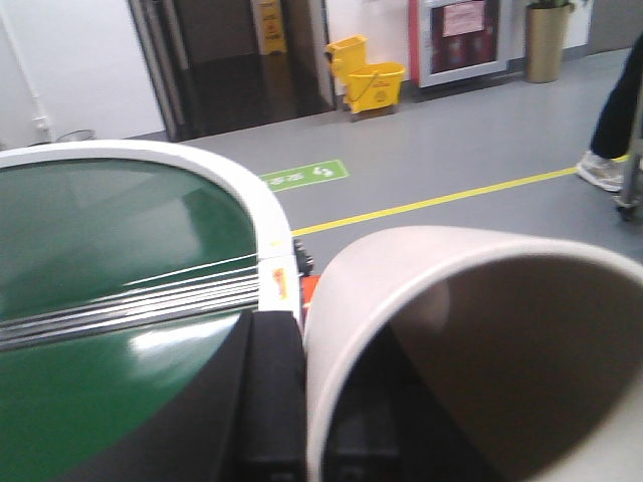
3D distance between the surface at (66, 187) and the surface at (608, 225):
207 centimetres
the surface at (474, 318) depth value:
16 centimetres
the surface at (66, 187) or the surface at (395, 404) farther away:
the surface at (66, 187)
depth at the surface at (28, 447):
60 centimetres
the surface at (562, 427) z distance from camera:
13 centimetres
